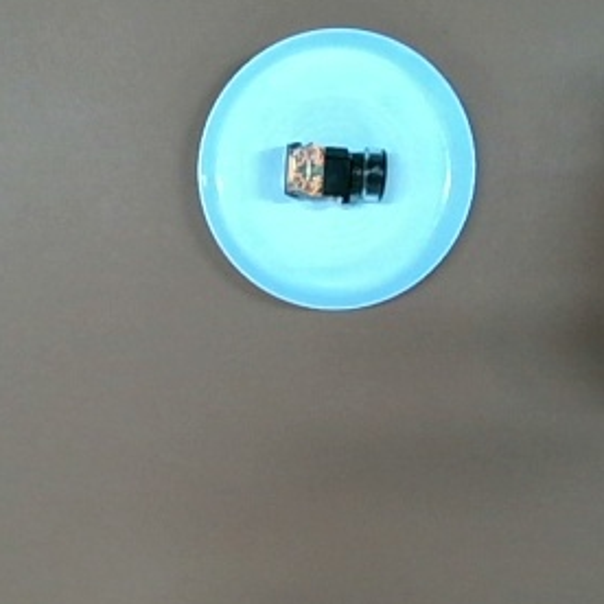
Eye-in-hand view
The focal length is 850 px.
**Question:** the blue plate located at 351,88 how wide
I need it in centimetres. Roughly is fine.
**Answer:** About 19 cm

